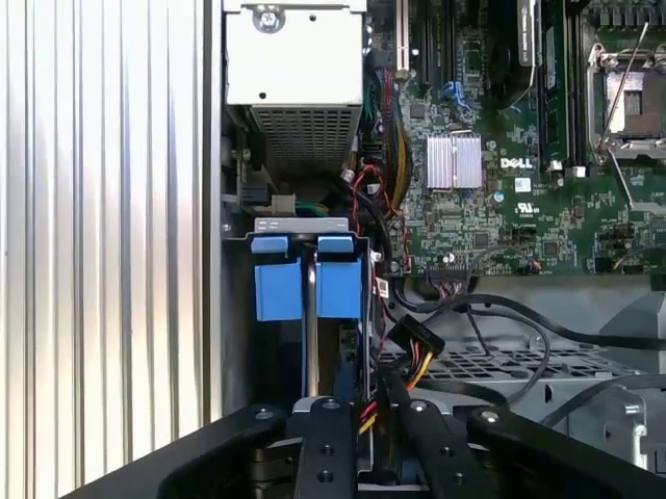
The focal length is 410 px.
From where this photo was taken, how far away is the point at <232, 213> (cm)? 20.1 cm
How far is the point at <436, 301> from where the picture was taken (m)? 0.327 m
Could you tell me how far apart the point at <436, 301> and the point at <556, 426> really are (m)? 0.116 m
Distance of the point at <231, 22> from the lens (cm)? 18.5 cm
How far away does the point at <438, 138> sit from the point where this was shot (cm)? 33.1 cm
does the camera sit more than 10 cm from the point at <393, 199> Yes
